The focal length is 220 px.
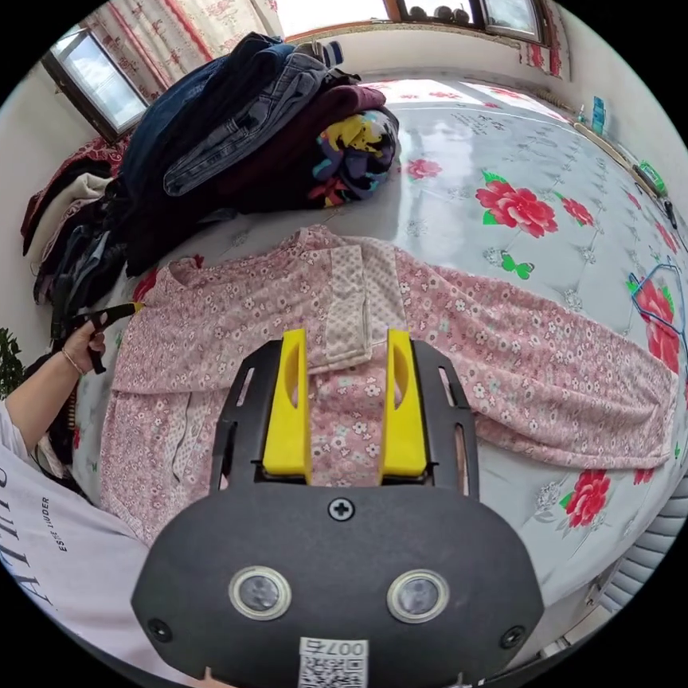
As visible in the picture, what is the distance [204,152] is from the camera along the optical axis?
21.6 centimetres

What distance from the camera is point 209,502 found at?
0.043 meters

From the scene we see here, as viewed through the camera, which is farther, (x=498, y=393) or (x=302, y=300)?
(x=302, y=300)

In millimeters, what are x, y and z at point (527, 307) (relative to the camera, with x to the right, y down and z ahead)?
(202, -38, 196)

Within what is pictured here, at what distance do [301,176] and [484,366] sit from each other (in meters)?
0.333

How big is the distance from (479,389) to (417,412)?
0.125 meters

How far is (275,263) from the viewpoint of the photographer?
271 millimetres

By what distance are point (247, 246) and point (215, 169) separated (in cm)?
14.0

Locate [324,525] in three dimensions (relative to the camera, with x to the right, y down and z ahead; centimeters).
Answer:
(-0.4, 4.2, 4.2)

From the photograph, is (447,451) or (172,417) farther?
(172,417)

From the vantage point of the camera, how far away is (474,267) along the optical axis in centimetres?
22.7

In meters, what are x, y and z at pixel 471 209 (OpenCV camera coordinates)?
(0.184, -0.190, 0.257)

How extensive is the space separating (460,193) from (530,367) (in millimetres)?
268

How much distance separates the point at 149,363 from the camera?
279mm

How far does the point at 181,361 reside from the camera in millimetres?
264

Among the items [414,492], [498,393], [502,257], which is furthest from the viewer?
[502,257]

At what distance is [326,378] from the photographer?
0.665ft

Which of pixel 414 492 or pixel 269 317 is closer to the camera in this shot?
pixel 414 492

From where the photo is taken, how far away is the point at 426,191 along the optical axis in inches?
11.14

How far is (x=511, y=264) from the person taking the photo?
21.8cm

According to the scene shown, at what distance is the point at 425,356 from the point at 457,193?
32.2 cm

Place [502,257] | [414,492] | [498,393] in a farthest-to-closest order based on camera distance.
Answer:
[502,257], [498,393], [414,492]

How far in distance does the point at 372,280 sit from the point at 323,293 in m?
0.054
